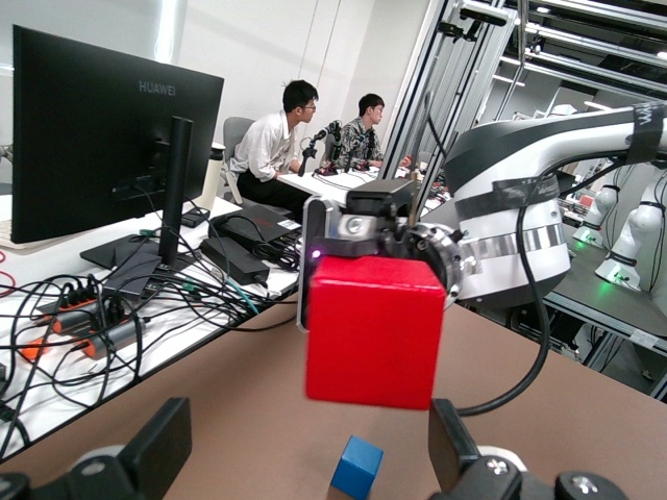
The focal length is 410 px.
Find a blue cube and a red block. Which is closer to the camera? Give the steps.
Blue cube: at (357, 468), depth ~ 50.9 cm
Red block: at (376, 307), depth ~ 19.4 cm
Depths: 19.4 < 50.9
Closer: red block
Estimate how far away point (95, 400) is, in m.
0.552
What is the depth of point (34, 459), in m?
0.443
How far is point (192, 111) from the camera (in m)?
0.954
